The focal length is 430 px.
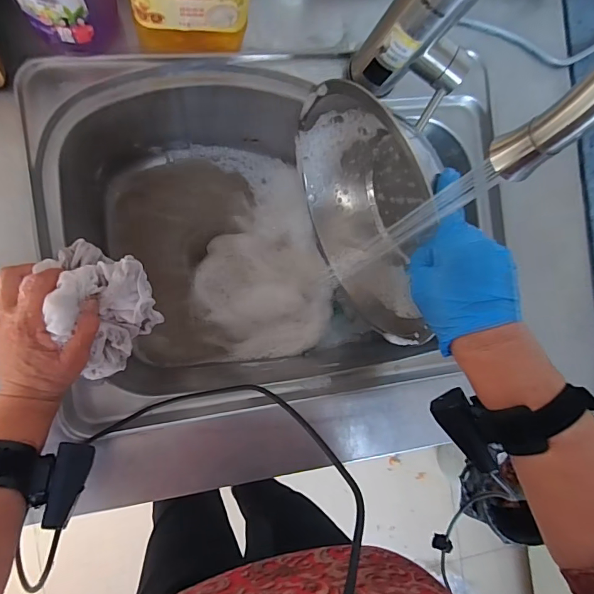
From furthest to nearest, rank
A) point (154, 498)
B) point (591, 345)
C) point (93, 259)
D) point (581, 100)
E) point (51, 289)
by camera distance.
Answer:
point (591, 345), point (154, 498), point (93, 259), point (51, 289), point (581, 100)

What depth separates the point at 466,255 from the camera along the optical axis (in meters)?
0.344

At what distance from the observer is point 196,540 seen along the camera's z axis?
668 millimetres

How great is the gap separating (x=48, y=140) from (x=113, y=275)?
0.610ft

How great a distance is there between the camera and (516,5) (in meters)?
0.555

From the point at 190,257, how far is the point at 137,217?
9.5cm

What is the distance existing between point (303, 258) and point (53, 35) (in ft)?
1.305

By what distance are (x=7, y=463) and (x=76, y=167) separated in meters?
0.323

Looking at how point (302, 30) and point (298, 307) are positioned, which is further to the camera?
point (298, 307)

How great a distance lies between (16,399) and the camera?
0.353 m

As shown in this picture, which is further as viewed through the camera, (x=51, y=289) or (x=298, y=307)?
(x=298, y=307)

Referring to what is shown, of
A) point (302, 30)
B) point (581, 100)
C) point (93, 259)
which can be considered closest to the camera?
point (581, 100)

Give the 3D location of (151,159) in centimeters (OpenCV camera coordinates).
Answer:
(-21.8, -20.3, 62.8)

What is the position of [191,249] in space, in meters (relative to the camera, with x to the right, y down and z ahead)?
(-0.164, -0.071, 0.650)

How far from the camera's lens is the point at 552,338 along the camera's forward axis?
1.939 ft

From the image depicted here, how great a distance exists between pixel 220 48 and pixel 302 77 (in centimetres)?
9.8

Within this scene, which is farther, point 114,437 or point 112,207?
point 112,207

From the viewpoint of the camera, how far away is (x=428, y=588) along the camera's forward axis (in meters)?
0.286

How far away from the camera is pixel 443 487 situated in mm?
1192

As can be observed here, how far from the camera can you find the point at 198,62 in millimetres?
483

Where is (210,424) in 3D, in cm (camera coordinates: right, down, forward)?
(-10.0, 14.6, 47.3)

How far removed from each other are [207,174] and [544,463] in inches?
21.88

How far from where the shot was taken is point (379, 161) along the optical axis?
0.552m
